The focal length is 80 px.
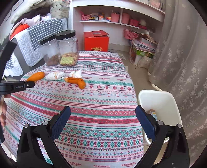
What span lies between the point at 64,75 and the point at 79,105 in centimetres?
15.2

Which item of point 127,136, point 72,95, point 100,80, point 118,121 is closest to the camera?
point 127,136

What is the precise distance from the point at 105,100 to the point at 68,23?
114.8 cm

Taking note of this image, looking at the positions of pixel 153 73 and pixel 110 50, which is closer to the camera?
pixel 153 73

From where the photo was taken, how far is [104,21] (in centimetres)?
71.3

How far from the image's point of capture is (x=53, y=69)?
0.33 m

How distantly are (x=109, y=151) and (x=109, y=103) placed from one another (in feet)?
0.48

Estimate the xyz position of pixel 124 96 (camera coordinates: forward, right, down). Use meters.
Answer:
(0.265, 0.072, 0.042)

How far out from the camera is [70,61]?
34.6 cm

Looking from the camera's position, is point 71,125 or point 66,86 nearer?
point 71,125

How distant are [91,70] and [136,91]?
45.3 centimetres

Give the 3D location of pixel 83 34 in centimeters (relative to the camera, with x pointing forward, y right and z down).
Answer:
(92.1, -28.2, -70.0)

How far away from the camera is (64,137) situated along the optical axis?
0.521 ft

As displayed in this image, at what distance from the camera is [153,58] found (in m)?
0.67

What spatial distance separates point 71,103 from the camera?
235 millimetres

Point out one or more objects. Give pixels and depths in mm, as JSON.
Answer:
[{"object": "red box", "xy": [96, 41], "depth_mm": 716}, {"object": "striped tablecloth", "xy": [103, 103], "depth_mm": 246}]

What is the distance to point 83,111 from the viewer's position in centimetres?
22.0

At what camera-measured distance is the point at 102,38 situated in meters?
0.71
